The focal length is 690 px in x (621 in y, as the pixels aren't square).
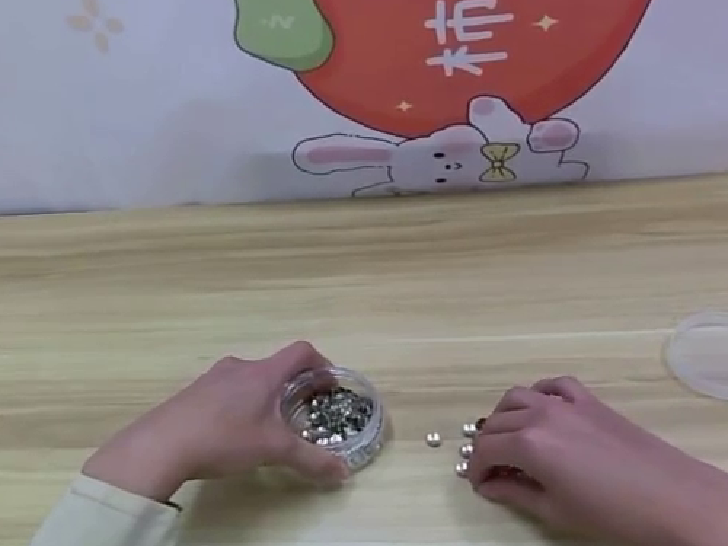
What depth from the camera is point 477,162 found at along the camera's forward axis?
0.579 meters

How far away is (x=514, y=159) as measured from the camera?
22.79 inches

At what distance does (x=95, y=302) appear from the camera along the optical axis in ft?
1.887

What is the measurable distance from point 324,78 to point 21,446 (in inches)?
14.55

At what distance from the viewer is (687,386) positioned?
0.448 meters

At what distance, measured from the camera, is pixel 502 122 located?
1.782 ft

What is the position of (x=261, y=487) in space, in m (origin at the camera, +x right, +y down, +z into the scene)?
(-0.066, 0.154, 0.433)

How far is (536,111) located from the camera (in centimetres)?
53.4

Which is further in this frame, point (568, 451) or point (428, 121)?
point (428, 121)

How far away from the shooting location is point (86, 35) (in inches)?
20.54

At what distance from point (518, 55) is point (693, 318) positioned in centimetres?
24.2

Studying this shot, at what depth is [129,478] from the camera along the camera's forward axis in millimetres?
320

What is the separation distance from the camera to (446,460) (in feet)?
1.415

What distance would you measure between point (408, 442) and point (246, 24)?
0.343 m

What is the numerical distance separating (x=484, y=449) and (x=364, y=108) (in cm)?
30.5

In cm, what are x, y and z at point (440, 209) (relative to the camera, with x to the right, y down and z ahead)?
(6.8, -6.3, 61.2)

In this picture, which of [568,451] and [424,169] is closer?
[568,451]

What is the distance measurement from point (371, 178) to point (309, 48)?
138 millimetres

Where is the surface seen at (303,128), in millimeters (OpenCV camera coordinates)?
(-48, -128, 554)

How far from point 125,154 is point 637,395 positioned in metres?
0.461
